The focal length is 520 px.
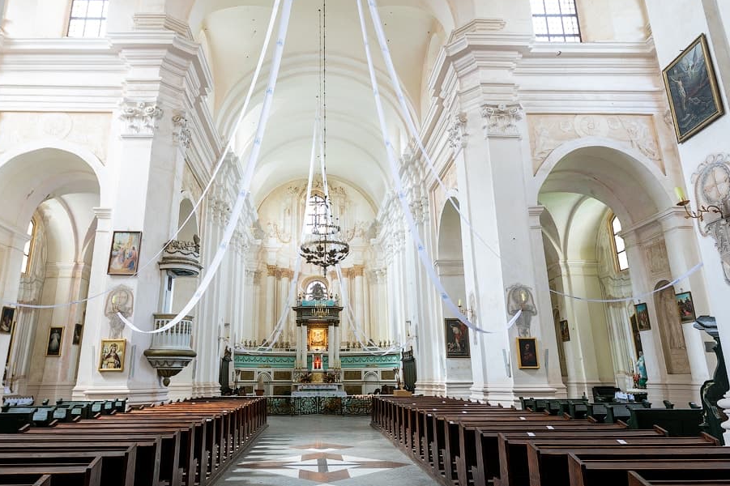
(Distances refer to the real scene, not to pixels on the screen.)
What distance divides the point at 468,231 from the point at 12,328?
9.50 m

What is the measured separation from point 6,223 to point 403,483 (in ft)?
31.3

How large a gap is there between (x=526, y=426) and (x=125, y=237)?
725 centimetres

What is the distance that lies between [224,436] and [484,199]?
619 cm

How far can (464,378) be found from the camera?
12.4m

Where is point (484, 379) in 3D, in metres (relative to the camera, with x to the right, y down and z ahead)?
(2.09, 2.41, 9.41)

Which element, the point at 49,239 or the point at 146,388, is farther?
the point at 49,239

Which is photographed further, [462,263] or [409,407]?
[462,263]

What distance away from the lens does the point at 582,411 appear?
685 centimetres

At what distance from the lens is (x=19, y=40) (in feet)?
31.5

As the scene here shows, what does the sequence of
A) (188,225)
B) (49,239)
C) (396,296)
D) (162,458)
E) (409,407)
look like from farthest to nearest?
(396,296) > (49,239) > (188,225) > (409,407) > (162,458)

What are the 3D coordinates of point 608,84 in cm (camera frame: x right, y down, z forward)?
(488, -321, 1076)

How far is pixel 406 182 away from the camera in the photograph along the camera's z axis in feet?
51.7

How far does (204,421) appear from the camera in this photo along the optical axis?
4778mm

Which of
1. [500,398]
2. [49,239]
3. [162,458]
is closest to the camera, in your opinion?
[162,458]

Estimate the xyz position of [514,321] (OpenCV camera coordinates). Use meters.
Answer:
(2.49, 1.32, 8.97)

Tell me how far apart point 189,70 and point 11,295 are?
6.00 m

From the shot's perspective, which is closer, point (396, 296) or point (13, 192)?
point (13, 192)

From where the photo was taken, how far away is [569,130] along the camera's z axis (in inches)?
414

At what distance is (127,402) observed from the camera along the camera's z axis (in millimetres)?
7989

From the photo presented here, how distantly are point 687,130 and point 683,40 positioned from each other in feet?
2.33

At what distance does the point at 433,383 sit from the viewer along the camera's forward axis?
13687 millimetres

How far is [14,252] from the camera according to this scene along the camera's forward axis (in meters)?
10.3
